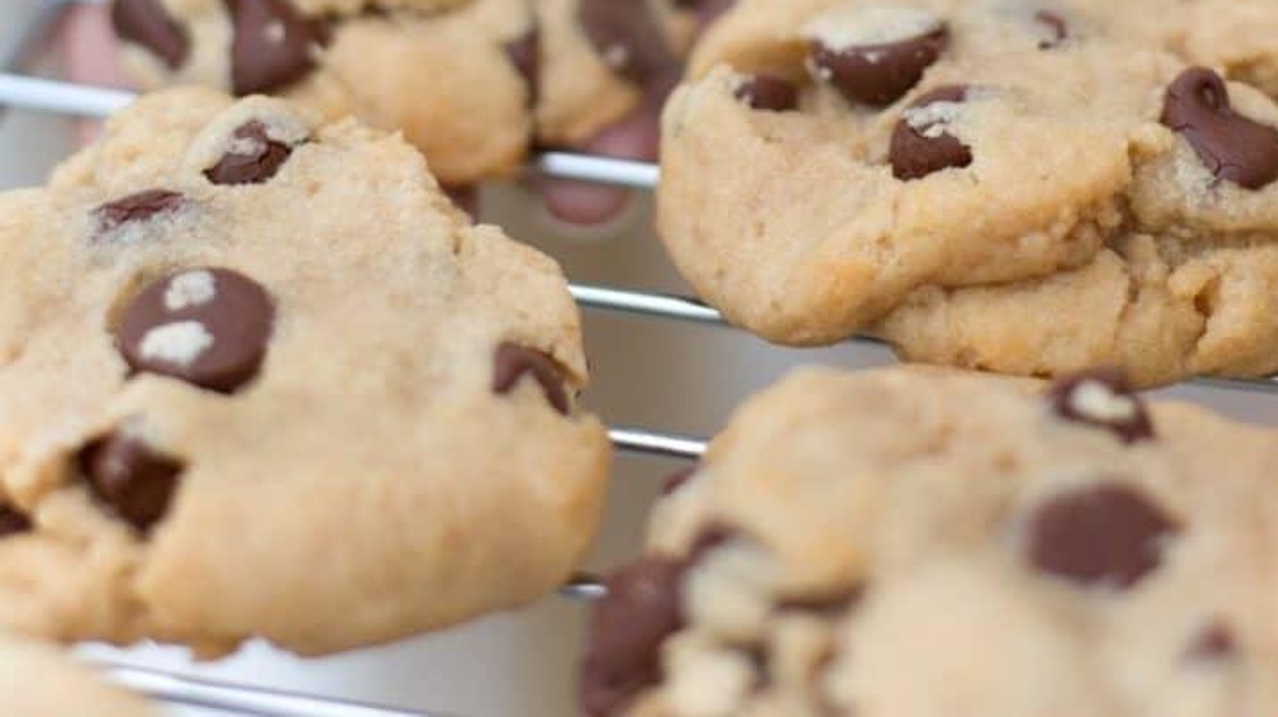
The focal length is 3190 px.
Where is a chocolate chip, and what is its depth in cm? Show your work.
Pixel: (199, 329)
Edges: (118, 330), (272, 325)
Span in the image = √((272 - 118)² + (330 - 325)²) = 154 px
Physical span ≈ 1.1 cm
Depth = focal length · physical span / span in the image = 3190 · 1.1 / 154 = 22.8 cm
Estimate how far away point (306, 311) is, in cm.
23.6
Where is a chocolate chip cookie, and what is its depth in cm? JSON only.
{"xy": [1011, 568], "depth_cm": 21.5}
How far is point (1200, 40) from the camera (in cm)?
26.1
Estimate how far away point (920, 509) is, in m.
0.217
